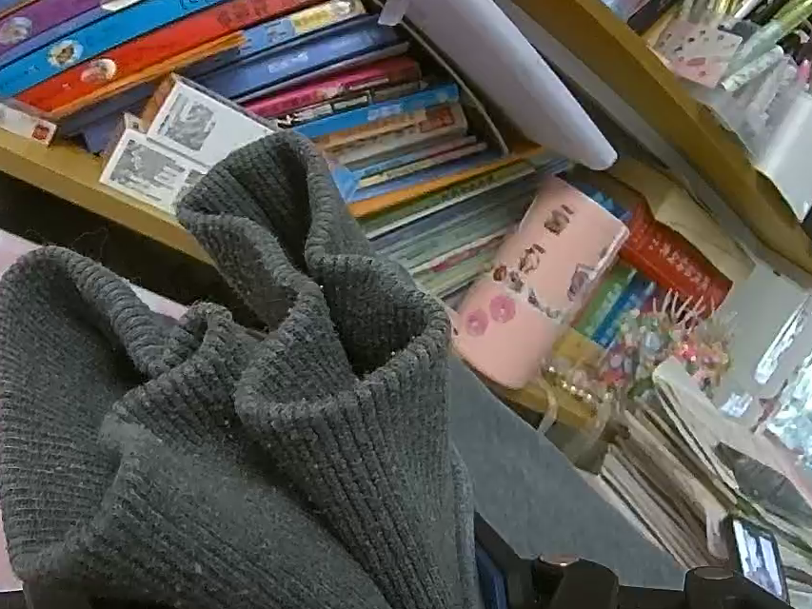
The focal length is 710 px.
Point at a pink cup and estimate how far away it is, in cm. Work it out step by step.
Location: (548, 265)
Opposite edges: (495, 259), (575, 313)
Size in pixels = sqrt((575 - 495)^2 + (313 - 259)^2) = 97 px
Actual size ≈ 7.6 cm
Distance = focal length * actual size / size in pixels = 710 * 7.6 / 97 = 55.6 cm
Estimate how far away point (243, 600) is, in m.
0.08
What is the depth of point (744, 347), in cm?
73.6
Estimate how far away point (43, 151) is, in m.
0.41
